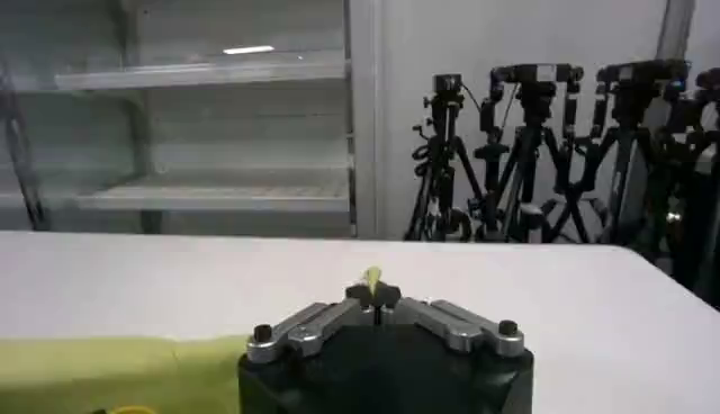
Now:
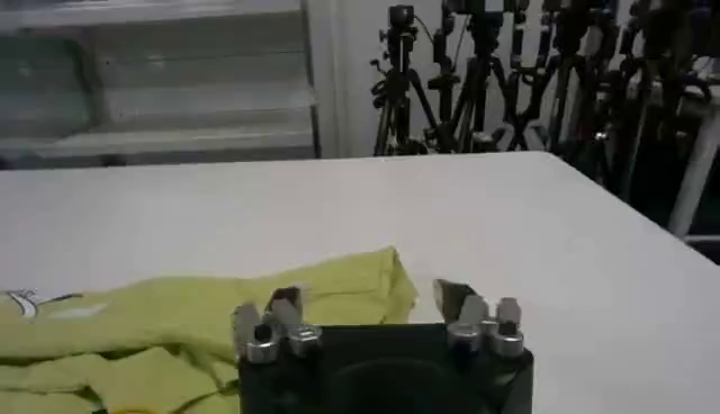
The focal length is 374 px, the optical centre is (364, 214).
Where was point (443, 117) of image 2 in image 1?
[489, 187]
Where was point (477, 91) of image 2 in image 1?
[527, 162]
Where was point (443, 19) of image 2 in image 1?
[492, 88]
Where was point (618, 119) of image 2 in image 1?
[685, 194]
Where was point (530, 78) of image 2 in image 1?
[584, 148]
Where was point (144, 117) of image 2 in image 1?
[185, 171]
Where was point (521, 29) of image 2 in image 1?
[574, 99]
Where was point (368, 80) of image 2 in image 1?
[410, 144]
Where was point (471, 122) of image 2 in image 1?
[520, 192]
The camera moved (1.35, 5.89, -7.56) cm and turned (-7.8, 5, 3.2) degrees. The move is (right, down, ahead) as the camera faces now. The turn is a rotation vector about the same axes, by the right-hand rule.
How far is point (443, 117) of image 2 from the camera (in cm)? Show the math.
In image 1: (489, 187)
Lens distortion: small
With the camera's turn undone = (489, 187) rotated by (7.8, -5, -3.2) degrees = (453, 130)
Shift in y = 130 - 117 = 13 px
Pixels from centre = 130 - 214 = -84 px
Depth = (focal length × move down - pixels from centre × move ahead) / shift = (374 × 5.89 - (-84) × (-7.56)) / 13 = (2202.86 - 635.04) / 13 = 1567.82 / 13 = 120.6 cm
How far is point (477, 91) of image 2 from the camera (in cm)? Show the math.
In image 1: (527, 162)
Lens distortion: small
With the camera's turn undone = (527, 162) rotated by (7.8, -5, -3.2) degrees = (489, 103)
Shift in x = 489 - 477 = 12 px
Pixels from centre = 489 - 364 = 125 px
Depth = (focal length × move right - pixels from centre × move ahead) / shift = (374 × 1.35 - 125 × (-7.56)) / 12 = (504.9 - (-945)) / 12 = 1449.9 / 12 = 120.8 cm
